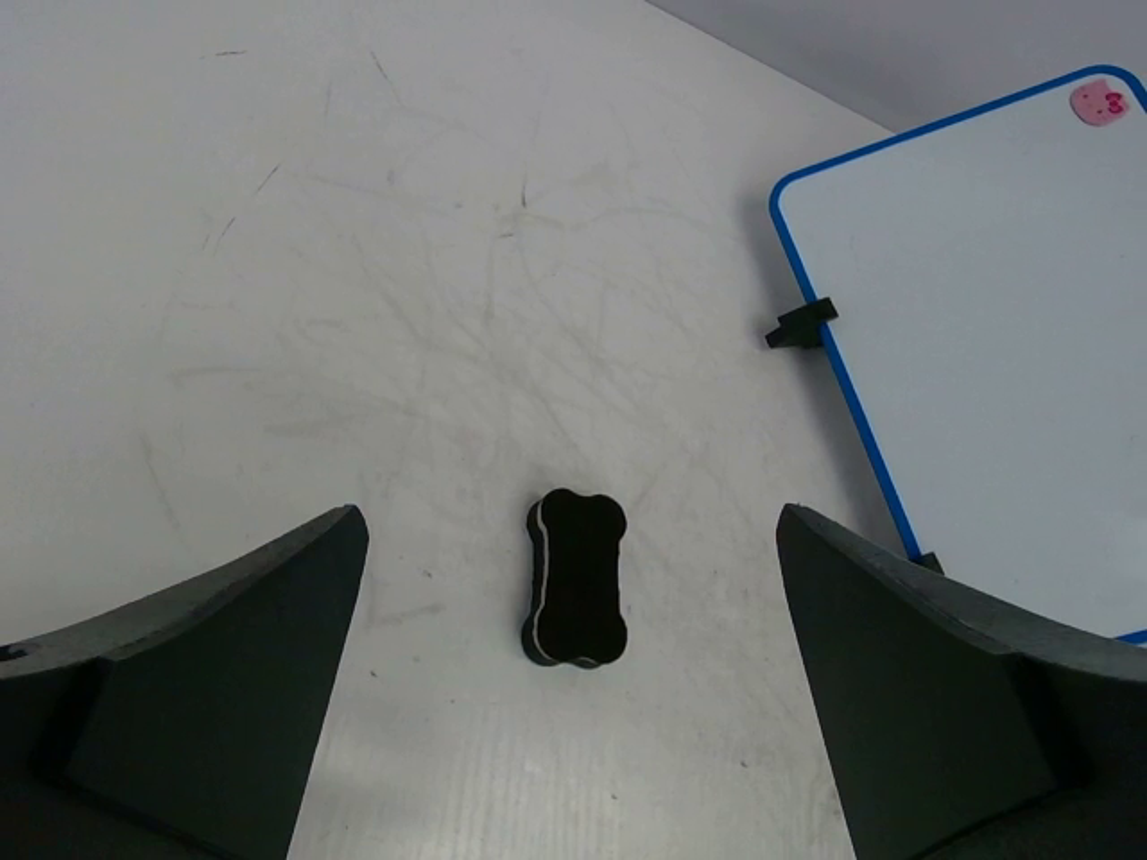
<question>Could you estimate how far the small black bone-shaped eraser at (577, 577) is from the camera, in cm? Just the number.</question>
<answer>28.7</answer>
<question>gripper aperture needed for the small black bone-shaped eraser at (577, 577), in cm? Just the number.</question>
<answer>3.5</answer>
<question>Could you tell me how long the small black bone-shaped eraser at (577, 577) is in the real world, in cm? Just the number.</question>
<answer>7.1</answer>
<question>Depth to the small pink sticker at (1099, 101), please. Measure in cm. Just the number.</question>
<answer>38.8</answer>
